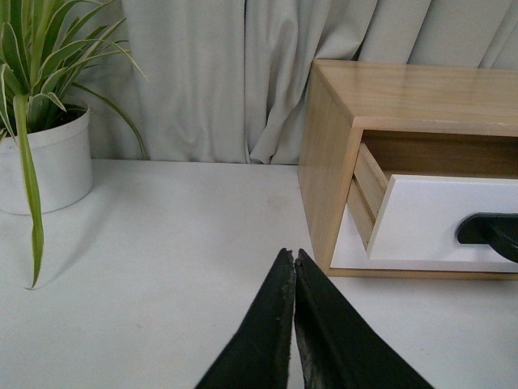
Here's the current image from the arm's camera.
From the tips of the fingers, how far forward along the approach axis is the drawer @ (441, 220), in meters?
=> 0.126 meters
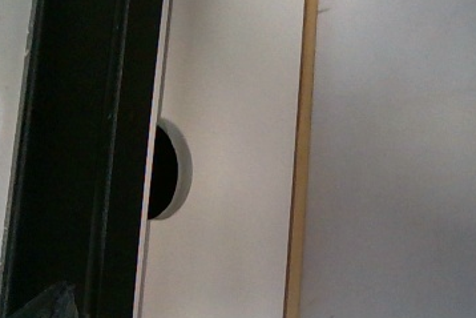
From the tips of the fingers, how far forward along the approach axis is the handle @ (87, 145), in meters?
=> 0.057 meters
